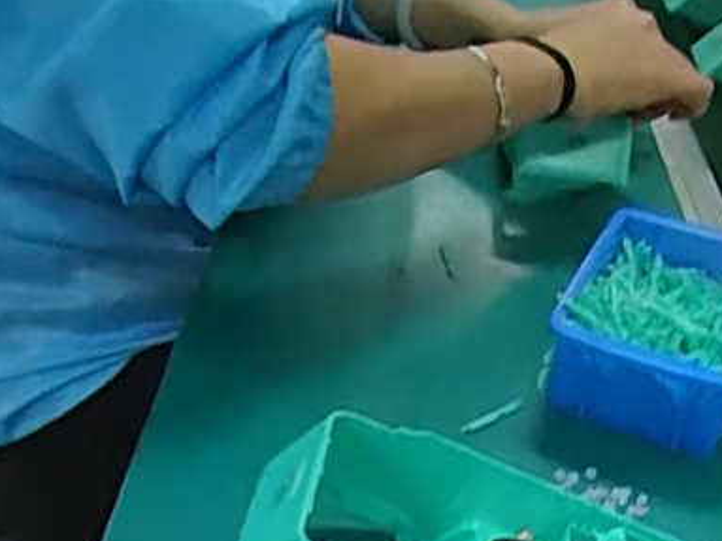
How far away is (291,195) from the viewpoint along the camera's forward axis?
527 millimetres

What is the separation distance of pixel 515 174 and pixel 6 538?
1.489 ft

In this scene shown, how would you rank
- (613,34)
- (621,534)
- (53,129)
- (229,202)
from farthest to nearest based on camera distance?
(613,34) → (53,129) → (229,202) → (621,534)

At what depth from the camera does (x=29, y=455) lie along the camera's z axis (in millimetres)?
745

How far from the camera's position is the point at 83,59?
19.50 inches

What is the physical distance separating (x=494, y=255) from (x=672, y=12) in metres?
0.493

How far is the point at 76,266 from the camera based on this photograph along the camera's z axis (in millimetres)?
687

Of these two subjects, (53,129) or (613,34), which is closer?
(53,129)

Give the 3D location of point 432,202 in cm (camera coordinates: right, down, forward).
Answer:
(4.4, -4.1, 67.6)

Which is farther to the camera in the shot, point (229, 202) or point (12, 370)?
point (12, 370)

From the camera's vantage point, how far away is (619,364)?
20.18 inches

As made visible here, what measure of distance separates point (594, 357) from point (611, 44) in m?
0.256

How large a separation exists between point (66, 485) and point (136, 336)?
12.9 centimetres

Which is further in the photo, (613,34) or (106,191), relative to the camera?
(613,34)

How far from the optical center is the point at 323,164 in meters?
0.526

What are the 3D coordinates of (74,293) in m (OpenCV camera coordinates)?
(-0.181, 0.015, 0.704)

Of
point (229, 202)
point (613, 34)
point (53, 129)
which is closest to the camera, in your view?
point (229, 202)

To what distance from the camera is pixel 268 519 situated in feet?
1.338

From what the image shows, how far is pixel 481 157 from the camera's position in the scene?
68.4 cm

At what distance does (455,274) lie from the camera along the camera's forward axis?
66.7 centimetres

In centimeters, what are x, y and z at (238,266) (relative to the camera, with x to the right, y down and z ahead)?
(-7.1, -0.2, 64.6)

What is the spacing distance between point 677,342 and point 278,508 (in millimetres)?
224

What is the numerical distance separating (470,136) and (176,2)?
0.620ft
